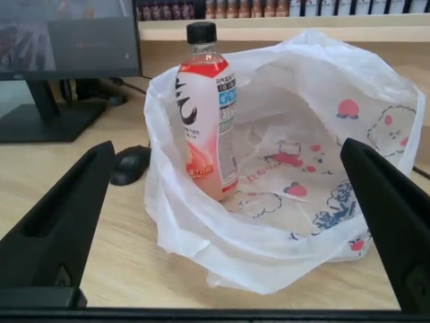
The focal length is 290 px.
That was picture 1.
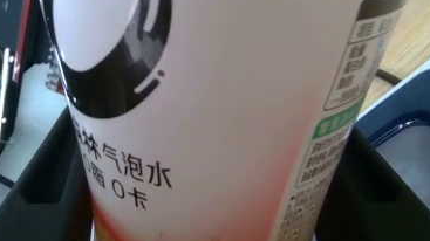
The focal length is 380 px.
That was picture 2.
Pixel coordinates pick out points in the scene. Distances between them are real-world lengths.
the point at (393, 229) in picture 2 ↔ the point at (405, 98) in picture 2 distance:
7.3 cm.
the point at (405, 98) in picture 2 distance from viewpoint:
13.8 cm.
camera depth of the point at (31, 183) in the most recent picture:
8.2 cm.
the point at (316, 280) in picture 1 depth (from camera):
28.5 cm.
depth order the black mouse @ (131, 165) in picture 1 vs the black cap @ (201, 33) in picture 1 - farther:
The black mouse.
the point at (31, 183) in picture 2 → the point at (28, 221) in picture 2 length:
1.1 cm.
